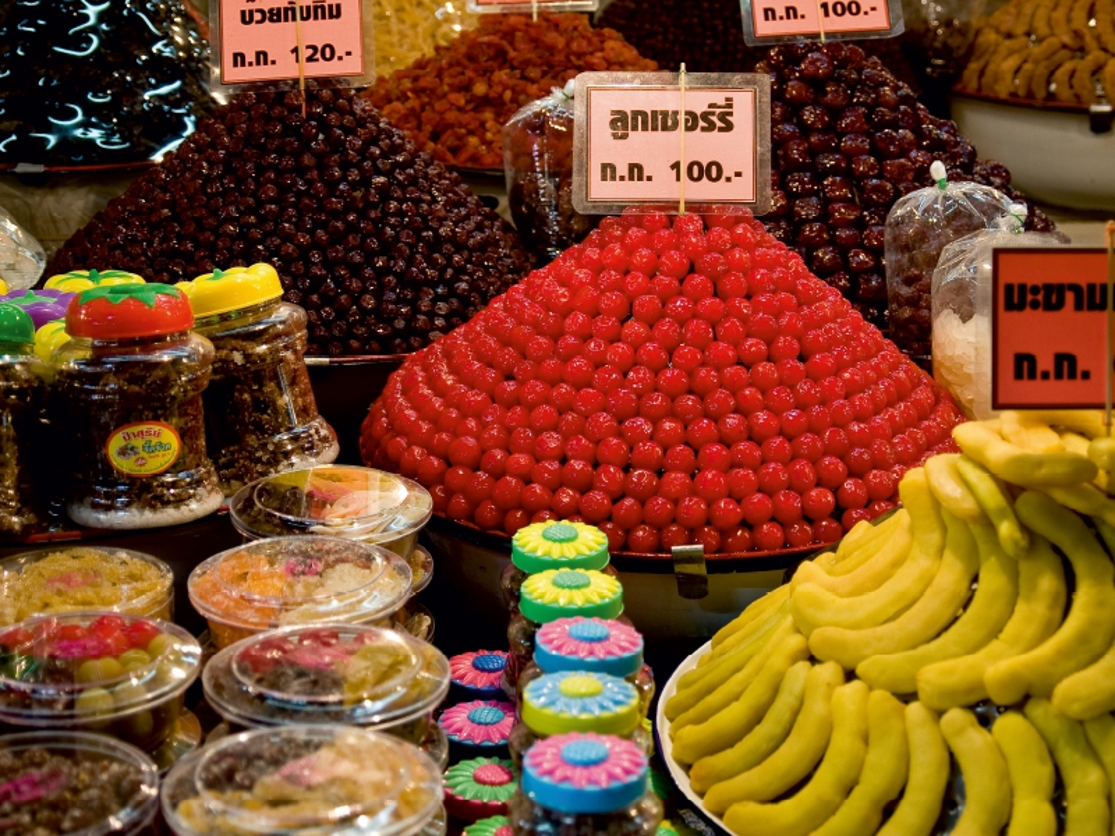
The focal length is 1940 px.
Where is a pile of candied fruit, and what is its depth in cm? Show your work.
Position in the image: (666, 397)
Opposite edges: (374, 406), (947, 397)
Span in pixels = sqrt((947 - 374)**2 + (406 - 397)**2) = 573 px
Actual span ~ 38.7 cm
Depth = focal length * actual span / span in pixels = 1940 * 38.7 / 573 = 131.0 cm
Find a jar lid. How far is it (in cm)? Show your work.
Position in the image: (325, 677)
Opposite edges: (202, 680), (448, 675)
Span in pixels = sqrt((448 - 202)**2 + (680 - 675)**2) = 246 px
Actual span ~ 12.8 cm
Depth = focal length * actual span / span in pixels = 1940 * 12.8 / 246 = 100.9 cm
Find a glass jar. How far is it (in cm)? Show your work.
Position in the image: (135, 410)
Opposite edges: (124, 284), (144, 527)
Span in pixels = sqrt((144 - 124)**2 + (527 - 284)**2) = 244 px
Actual span ~ 15.0 cm
Depth = focal length * actual span / span in pixels = 1940 * 15.0 / 244 = 119.3 cm
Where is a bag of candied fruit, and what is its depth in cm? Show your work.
Position in the image: (973, 310)
Opposite edges: (956, 404), (1012, 204)
Span in pixels = sqrt((1012 - 956)**2 + (404 - 204)**2) = 208 px
Actual span ~ 15.6 cm
Depth = focal length * actual span / span in pixels = 1940 * 15.6 / 208 = 145.5 cm
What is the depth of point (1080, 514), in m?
1.042
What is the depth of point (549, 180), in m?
1.831
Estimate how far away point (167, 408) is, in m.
1.205
